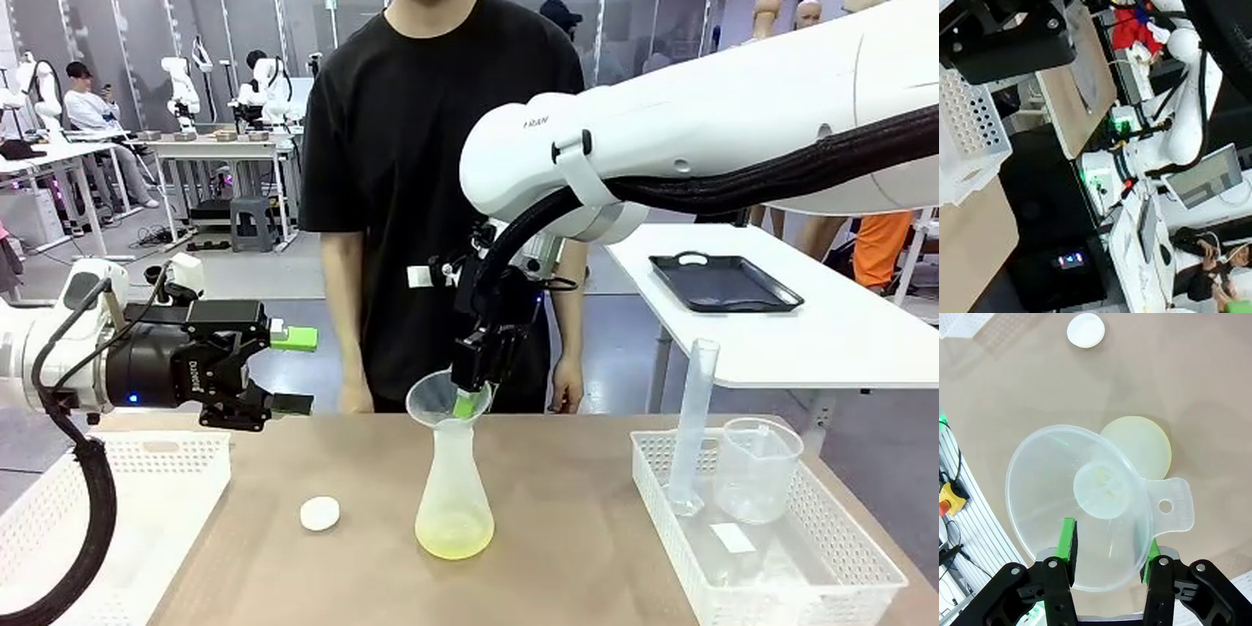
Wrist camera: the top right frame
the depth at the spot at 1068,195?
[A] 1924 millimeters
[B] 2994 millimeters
[A]
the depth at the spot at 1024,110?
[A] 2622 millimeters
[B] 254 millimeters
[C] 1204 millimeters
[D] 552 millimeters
[A]
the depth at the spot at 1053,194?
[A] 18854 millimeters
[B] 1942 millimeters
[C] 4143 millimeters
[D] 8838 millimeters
[B]
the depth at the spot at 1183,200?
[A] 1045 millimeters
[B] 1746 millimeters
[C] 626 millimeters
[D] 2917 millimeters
[D]
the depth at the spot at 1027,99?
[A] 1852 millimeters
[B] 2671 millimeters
[B]
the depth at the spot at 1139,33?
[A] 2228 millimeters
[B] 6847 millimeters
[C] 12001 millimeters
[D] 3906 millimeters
[D]
